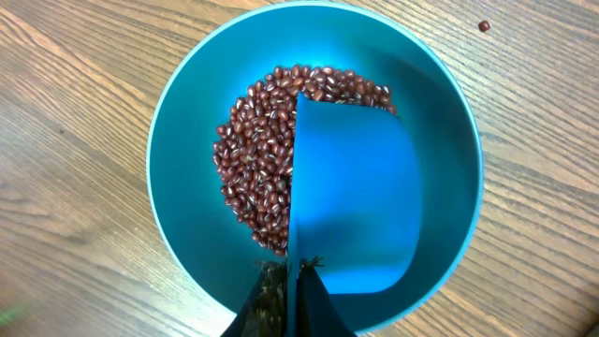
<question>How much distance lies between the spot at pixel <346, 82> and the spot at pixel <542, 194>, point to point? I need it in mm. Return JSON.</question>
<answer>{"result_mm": 167}</answer>
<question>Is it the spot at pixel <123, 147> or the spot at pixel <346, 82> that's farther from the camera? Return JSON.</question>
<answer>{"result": "spot at pixel <123, 147>"}</answer>
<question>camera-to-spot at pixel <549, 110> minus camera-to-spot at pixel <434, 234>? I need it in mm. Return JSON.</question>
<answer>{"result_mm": 57}</answer>
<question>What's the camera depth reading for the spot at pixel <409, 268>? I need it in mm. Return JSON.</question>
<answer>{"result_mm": 157}</answer>
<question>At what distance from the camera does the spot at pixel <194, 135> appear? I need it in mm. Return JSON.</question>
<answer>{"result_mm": 186}</answer>
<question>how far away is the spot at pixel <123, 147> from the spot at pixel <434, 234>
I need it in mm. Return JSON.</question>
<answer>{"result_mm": 272}</answer>
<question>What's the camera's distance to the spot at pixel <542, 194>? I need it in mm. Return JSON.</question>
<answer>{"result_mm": 218}</answer>
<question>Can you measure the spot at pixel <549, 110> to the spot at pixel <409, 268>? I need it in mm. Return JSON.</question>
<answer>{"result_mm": 160}</answer>
